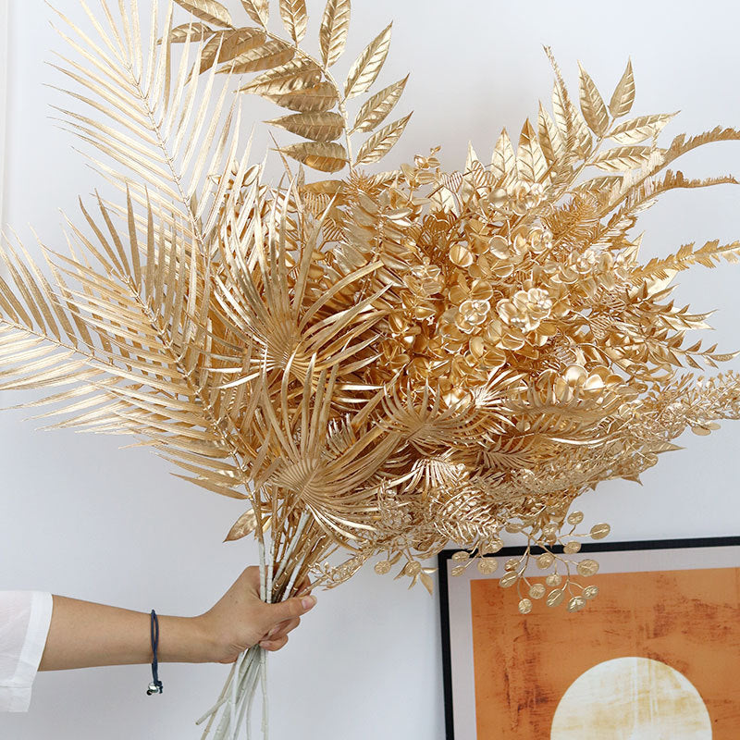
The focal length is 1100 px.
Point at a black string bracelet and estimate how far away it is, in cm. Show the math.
Position in the image: (154, 645)
Edges: (153, 609), (154, 693)
Size in pixels = √((154 − 153)² + (693 − 609)²) = 84 px
Physical size ≈ 8.0 cm
Depth = focal length × physical size ÷ size in pixels = 1100 × 8.0 ÷ 84 = 104.8 cm
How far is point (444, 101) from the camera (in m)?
1.23
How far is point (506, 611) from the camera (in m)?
1.20
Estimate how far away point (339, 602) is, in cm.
121.2
